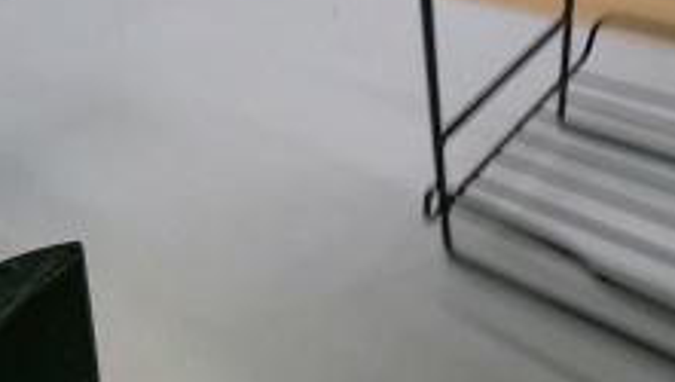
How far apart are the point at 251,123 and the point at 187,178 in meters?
0.053

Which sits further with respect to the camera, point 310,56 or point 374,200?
point 310,56

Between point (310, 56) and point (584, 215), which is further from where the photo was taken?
point (310, 56)

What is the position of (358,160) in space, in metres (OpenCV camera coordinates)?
(0.012, -0.016, 0.353)

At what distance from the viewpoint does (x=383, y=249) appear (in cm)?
30.4

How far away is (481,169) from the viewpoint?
0.300 metres

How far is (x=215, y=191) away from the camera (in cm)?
35.3

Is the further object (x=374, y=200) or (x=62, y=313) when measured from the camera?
(x=374, y=200)

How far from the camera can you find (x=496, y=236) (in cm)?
29.9

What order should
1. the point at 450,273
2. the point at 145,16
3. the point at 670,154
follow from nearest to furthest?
the point at 450,273 → the point at 670,154 → the point at 145,16

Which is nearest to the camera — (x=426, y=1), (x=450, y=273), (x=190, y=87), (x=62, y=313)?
(x=62, y=313)

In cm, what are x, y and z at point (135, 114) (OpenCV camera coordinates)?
(-12.6, -4.8, 41.9)

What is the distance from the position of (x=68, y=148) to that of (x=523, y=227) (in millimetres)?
271

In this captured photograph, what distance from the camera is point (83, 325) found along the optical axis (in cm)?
8.7

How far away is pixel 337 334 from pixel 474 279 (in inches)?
2.51

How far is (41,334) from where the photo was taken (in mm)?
78

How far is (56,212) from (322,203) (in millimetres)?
148

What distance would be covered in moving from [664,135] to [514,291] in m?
0.125

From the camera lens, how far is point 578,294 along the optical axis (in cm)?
26.9

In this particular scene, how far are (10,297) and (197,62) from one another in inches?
15.61

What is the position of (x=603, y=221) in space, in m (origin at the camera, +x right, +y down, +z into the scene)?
(0.119, 0.014, 0.296)

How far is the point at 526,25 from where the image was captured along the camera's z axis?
0.424 m

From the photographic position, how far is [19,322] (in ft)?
0.241
